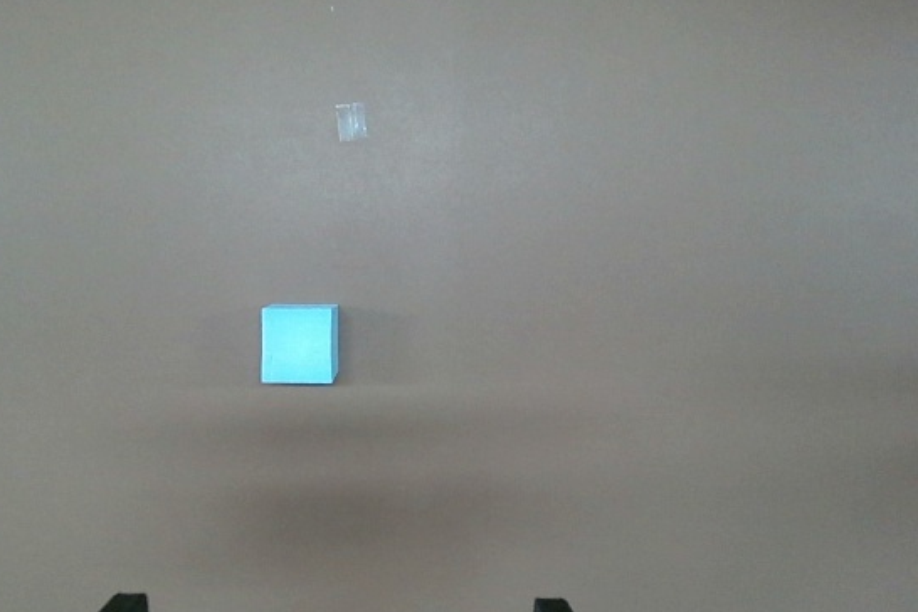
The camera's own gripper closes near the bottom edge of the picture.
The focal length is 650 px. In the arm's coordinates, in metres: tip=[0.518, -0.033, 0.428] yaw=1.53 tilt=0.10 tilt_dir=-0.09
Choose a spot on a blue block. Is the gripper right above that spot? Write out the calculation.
Blue block: at (300, 335)
Spot straight below the gripper: (376, 344)
Gap right in the picture ≈ -0.061 m
Gap up in the picture ≈ 0.018 m
Picture right, in the arm's axes = (cos(yaw), sin(yaw)) = (cos(1.53), sin(1.53)) = (0.041, 0.999)
Picture up, in the arm's axes = (-sin(yaw), cos(yaw)) = (-0.999, 0.041)
Move = gap right × picture right + gap up × picture up = -0.061 × (0.041, 0.999) + 0.018 × (-0.999, 0.041) = (-0.020, -0.060) m
Goal = tip + move = (0.518, -0.033) + (-0.020, -0.060) = (0.498, -0.093) m
Distance to move = √((-0.020)² + (-0.060)²) = 0.063 m
Lined up (within 0.02 m)? 0.063 ≥ 0.02, so no
